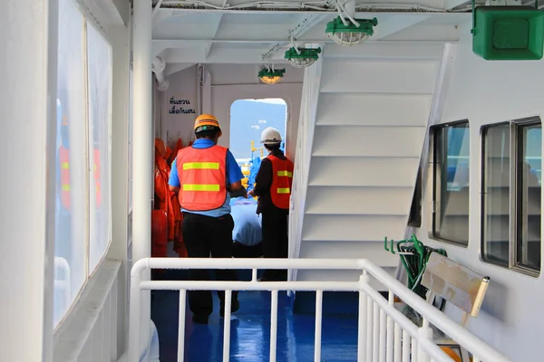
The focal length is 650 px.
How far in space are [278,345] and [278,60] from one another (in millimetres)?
3774

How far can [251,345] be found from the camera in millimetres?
5941

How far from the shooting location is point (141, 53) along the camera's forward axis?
373 cm

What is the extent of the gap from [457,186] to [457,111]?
678 mm

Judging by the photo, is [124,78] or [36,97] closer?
[36,97]

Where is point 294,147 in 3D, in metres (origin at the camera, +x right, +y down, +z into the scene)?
(0.35, -0.53, 10.14)

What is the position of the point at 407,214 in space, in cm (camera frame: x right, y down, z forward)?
(138, 35, 656)

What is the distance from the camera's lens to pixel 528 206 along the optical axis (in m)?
4.50

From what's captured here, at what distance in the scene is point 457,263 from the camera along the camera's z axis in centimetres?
501

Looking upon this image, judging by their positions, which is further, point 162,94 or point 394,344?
point 162,94

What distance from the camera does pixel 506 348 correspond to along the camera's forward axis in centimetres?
467

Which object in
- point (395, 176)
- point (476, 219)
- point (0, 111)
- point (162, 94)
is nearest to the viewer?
point (0, 111)

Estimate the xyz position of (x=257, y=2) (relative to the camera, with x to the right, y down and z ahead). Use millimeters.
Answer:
(-102, -1220, 4402)

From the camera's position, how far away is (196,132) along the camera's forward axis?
630 centimetres

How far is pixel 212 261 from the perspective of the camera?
3.31 metres

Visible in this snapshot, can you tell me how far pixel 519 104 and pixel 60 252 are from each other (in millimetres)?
3486

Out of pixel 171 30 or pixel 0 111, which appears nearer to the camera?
pixel 0 111

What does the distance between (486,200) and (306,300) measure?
2.80 meters

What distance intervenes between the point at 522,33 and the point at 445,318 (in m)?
1.93

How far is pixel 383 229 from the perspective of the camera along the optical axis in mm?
6719

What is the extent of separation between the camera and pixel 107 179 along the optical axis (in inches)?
137

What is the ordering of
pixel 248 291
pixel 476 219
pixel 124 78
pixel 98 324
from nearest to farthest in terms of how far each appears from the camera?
1. pixel 98 324
2. pixel 124 78
3. pixel 476 219
4. pixel 248 291

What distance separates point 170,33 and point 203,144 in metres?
1.09
